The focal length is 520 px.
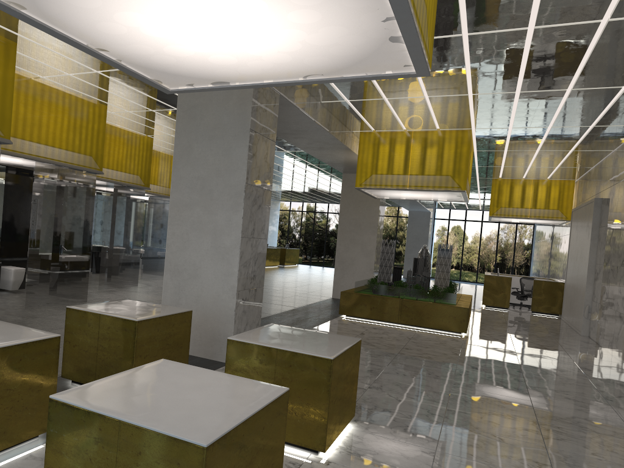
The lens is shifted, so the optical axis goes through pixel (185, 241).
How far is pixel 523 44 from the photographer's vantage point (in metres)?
8.50

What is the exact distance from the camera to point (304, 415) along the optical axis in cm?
583

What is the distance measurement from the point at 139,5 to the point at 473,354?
11936 mm

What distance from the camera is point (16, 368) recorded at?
17.1 feet

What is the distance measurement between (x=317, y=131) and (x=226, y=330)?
7.03 meters

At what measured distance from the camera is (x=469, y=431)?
7.10 m

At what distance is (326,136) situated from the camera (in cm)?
1462

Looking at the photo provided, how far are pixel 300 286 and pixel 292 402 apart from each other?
20973mm

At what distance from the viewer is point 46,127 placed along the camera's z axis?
13495mm

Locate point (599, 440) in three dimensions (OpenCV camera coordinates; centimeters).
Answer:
(567, 273, 714)

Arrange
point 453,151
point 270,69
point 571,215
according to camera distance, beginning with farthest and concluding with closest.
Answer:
1. point 571,215
2. point 453,151
3. point 270,69

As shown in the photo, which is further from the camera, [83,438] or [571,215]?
[571,215]

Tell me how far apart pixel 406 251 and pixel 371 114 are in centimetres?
3093

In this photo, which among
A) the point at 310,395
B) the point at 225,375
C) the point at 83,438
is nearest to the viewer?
the point at 83,438

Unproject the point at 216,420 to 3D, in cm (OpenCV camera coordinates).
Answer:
(20, 121, 351)

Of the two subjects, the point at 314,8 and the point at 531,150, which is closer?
the point at 314,8

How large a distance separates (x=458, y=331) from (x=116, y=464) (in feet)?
47.2

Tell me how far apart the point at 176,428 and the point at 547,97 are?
12.0 m

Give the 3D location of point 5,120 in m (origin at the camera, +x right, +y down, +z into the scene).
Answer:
(-3.61, -2.43, 10.45)

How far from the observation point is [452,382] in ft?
31.7

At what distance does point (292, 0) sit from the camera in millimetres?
3781

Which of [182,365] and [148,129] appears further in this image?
[148,129]

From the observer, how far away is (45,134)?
13495mm
